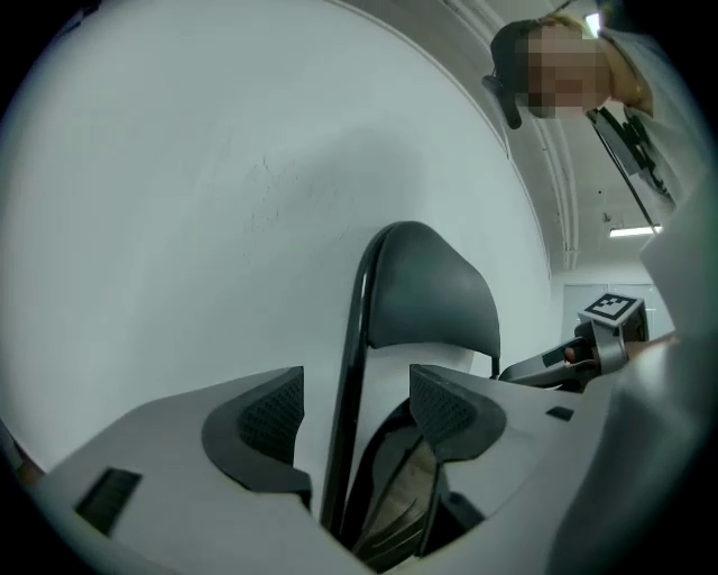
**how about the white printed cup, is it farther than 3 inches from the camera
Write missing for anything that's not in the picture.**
missing

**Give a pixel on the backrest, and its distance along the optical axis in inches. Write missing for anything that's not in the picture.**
(433, 292), 7.1 inches

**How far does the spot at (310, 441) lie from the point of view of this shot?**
7.0 inches.

